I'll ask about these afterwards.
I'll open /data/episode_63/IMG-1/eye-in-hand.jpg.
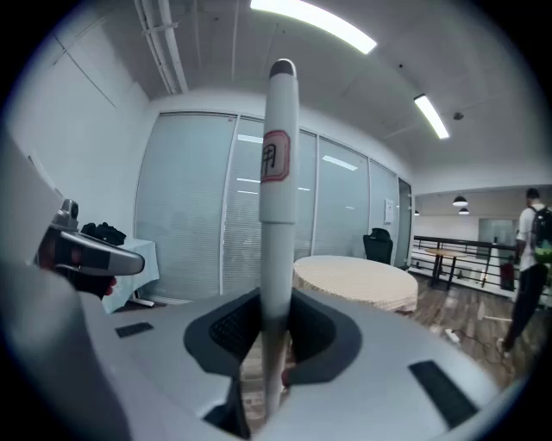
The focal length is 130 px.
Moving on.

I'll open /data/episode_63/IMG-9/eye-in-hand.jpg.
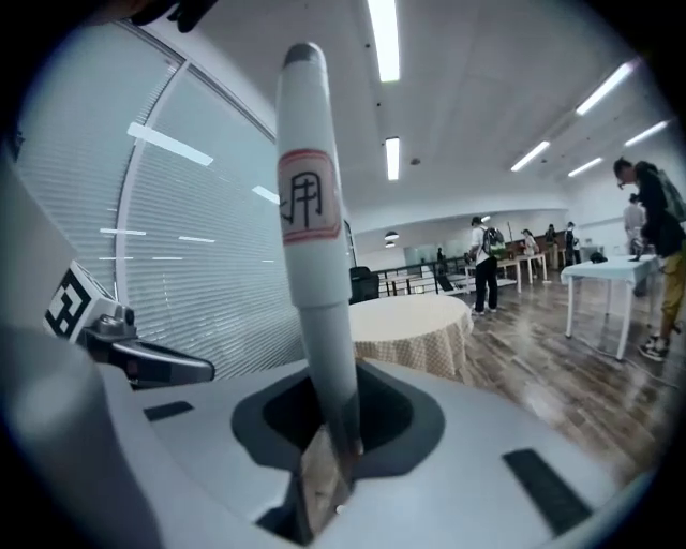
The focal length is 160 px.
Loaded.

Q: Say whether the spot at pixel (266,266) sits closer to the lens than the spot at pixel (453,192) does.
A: Yep.
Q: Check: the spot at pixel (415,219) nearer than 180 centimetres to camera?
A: Nope.
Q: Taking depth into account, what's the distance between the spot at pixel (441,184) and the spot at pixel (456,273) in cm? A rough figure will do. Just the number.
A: 265
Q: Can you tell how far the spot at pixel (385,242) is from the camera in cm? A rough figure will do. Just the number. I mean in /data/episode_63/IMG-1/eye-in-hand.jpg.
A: 132
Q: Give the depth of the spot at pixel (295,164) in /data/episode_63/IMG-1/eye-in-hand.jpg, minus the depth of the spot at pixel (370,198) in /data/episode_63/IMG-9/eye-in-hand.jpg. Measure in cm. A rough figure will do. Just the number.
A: -400
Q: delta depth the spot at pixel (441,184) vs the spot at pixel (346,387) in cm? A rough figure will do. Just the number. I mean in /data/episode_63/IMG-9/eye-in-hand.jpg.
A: 334
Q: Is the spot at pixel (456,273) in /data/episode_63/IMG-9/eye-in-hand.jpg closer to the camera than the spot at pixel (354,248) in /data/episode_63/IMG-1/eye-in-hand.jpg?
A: Nope.
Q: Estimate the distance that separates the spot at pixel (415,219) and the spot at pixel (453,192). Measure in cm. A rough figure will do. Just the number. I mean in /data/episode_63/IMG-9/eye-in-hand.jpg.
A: 121
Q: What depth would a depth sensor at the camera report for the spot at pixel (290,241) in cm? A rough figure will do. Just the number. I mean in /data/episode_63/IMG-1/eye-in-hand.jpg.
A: 8
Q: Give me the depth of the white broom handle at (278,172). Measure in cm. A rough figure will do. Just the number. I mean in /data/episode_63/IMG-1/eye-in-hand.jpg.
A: 7
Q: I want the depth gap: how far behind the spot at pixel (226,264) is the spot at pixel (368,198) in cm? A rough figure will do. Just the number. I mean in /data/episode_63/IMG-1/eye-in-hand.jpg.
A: 53
